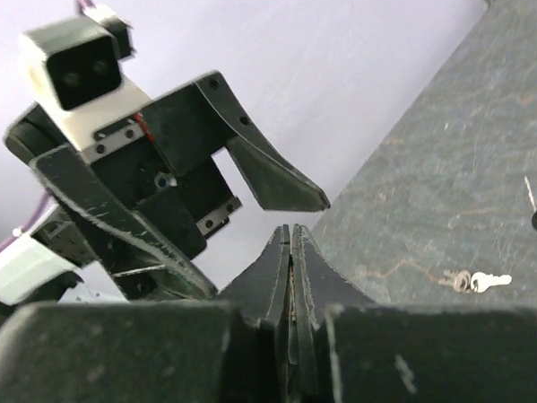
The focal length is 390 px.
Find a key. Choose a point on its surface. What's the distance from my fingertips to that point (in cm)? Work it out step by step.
Where the fingertips would meet: at (292, 233), depth ≈ 14.9 cm
Key: at (483, 281), depth ≈ 39.5 cm
Forward = object depth − fingertip depth = 39.5 − 14.9 = 24.6 cm
Right of the fingertips ≈ 19.4 cm
Down from the fingertips ≈ 7.7 cm
Distance = √(forward² + right² + down²) = √(24.6² + 19.4² + 7.7²) = 32.3 cm
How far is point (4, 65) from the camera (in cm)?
63.5
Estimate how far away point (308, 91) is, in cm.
76.7
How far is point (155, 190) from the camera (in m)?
0.253
